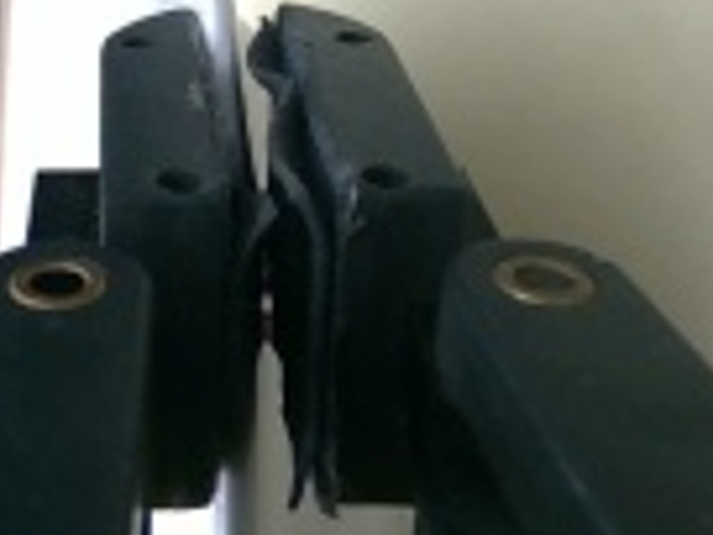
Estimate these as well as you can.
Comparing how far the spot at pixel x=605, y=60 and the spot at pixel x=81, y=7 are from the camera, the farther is the spot at pixel x=81, y=7.
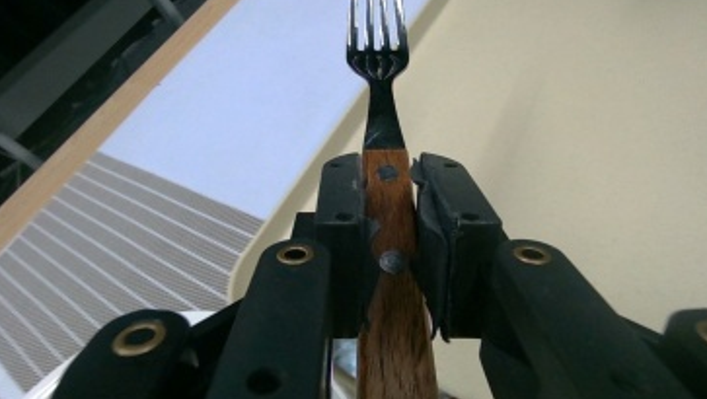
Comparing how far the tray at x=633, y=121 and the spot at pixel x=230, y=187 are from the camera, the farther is the spot at pixel x=230, y=187.
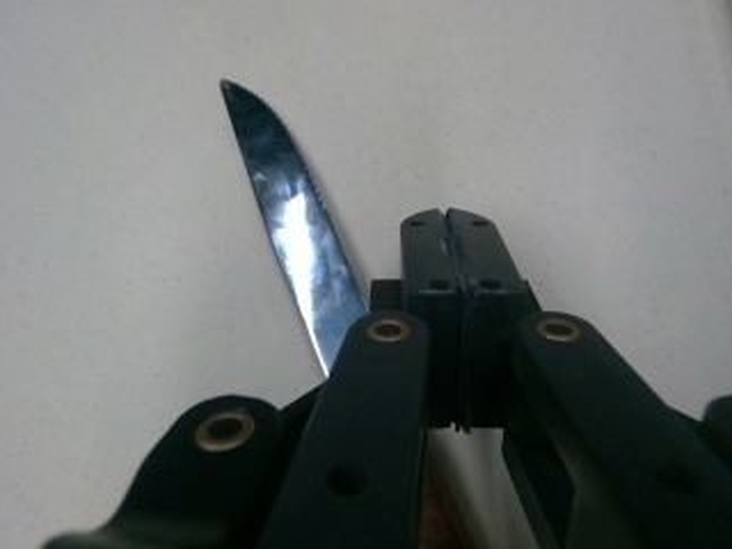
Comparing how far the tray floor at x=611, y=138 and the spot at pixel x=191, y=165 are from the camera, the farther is the spot at pixel x=191, y=165.
